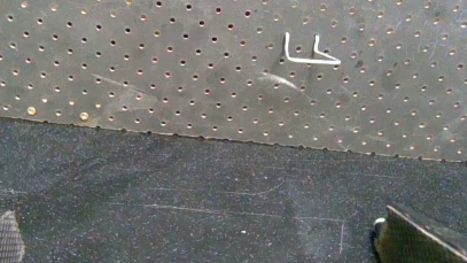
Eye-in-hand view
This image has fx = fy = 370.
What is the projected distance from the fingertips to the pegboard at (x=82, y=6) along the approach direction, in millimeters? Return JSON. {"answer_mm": 248}
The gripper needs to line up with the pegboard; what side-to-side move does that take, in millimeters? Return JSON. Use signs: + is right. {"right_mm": -111}
